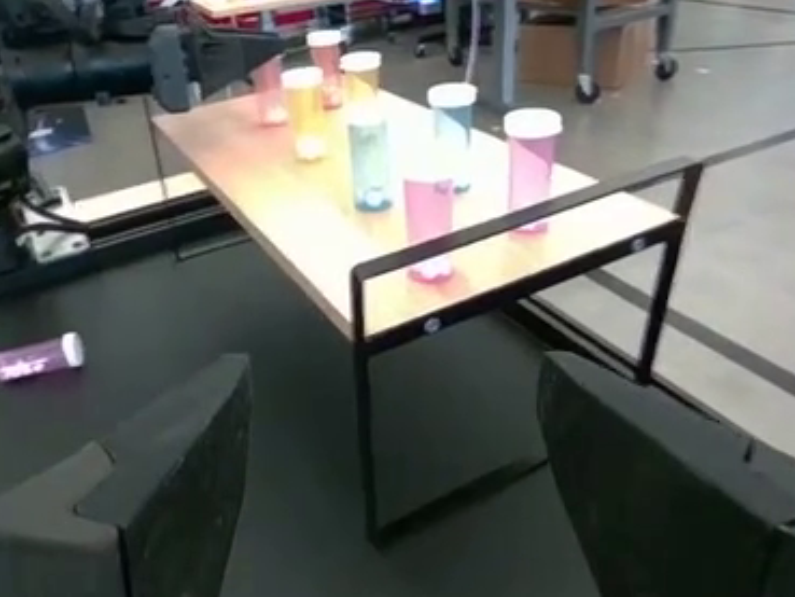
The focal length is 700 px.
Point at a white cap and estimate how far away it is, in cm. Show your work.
Pixel: (531, 123)
Opposite edges: (505, 123), (561, 123)
Size in pixels = 561 - 505 = 56 px
Physical size ≈ 2.8 cm
Depth = focal length * physical size / size in pixels = 700 * 2.8 / 56 = 35.0 cm
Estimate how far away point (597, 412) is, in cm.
8.6
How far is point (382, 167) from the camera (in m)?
0.41
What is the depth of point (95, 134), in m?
3.71
